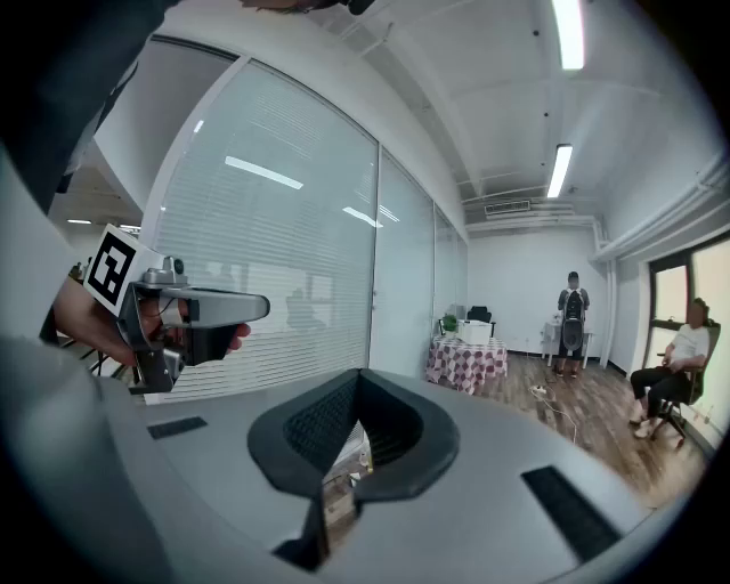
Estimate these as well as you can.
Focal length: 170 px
Am I right that the point at (517, 267) is closer to the camera than the point at (317, 193), or not? no
Of the point at (423, 131) and the point at (496, 349), which is a longer way from the camera? It's the point at (423, 131).
Report the depth value at the point at (419, 267). The point at (419, 267) sits about 1.65 meters away.
Next, the distance between the point at (419, 267) and the point at (323, 242). Roughly 1.09 meters.
At what distance from the camera does the point at (323, 242) appear? Maybe 0.86 meters.
Could you estimate how far the point at (295, 348) is from the camera? Roughly 0.76 meters from the viewpoint.
I need the actual distance from the point at (496, 349) to the point at (295, 348), not the on-screen one. Straight line: 1.73 meters.
